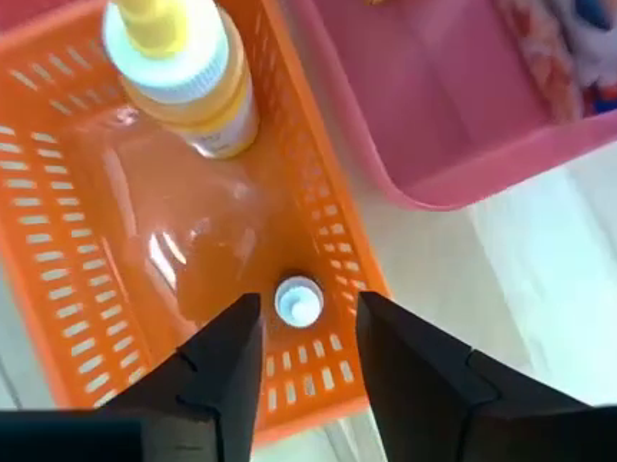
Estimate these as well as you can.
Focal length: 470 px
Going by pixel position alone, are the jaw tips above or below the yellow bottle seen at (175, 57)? Below.
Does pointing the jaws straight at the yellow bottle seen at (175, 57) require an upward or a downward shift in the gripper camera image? Up.
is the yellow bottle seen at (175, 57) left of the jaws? Yes.
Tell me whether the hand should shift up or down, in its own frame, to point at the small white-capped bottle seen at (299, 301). Down.
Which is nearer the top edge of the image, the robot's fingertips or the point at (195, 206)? The point at (195, 206).
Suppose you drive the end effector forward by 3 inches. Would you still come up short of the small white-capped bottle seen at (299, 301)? No.
